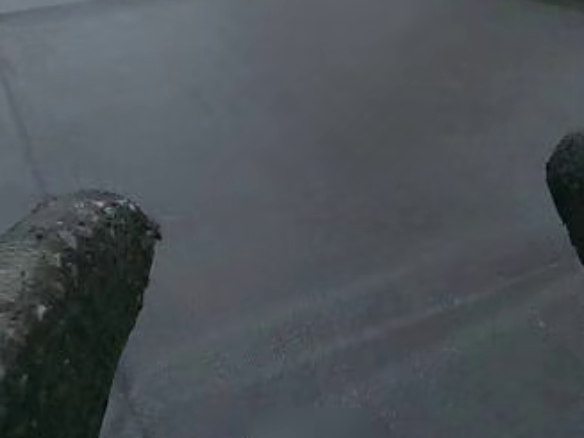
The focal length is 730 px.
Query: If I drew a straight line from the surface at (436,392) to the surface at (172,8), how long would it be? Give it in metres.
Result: I get 0.213 metres.
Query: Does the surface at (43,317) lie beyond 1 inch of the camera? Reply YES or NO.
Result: YES
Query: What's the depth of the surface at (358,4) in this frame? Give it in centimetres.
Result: 32.1 centimetres, roughly.
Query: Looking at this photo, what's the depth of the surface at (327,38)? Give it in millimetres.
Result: Maybe 297 millimetres.
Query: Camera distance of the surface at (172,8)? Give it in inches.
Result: That's 12.4 inches.
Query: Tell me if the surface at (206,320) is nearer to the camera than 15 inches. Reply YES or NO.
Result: YES
